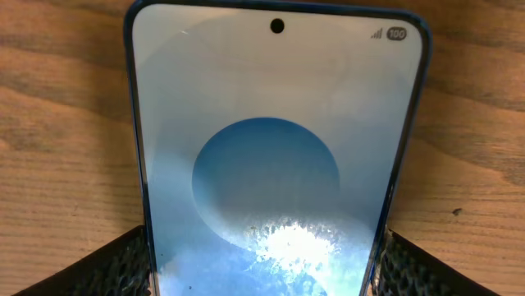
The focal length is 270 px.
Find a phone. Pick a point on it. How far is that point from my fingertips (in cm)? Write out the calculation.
Where the fingertips would meet: pixel (261, 243), depth ≈ 9.5 cm
Phone: pixel (276, 83), depth ≈ 6.8 cm
Forward = object depth - fingertip depth = 6.8 - 9.5 = -2.7 cm
Right of the fingertips ≈ 0.4 cm
Down from the fingertips ≈ -5.0 cm
Distance = √(forward² + right² + down²) = √((-2.7)² + 0.4² + (-5.0)²) = 5.7 cm
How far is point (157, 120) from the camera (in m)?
0.072
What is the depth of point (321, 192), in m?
0.079
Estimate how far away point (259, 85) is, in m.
0.068
